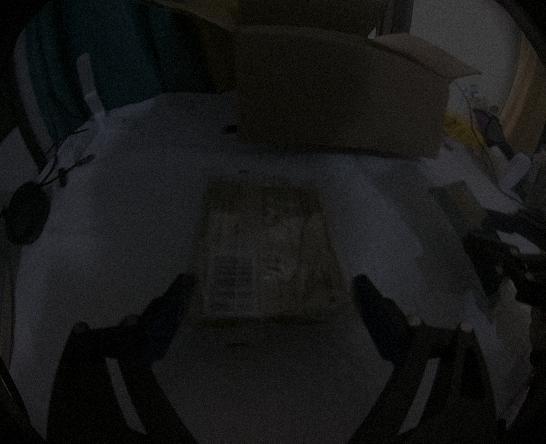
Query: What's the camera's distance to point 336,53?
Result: Roughly 5.2in
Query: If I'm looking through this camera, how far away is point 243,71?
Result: Roughly 5.5in
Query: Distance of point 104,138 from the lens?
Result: Roughly 9.7in
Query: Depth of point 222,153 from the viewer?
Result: Roughly 8.2in
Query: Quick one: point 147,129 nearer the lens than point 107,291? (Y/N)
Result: N
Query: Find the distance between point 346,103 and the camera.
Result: Roughly 6.5in
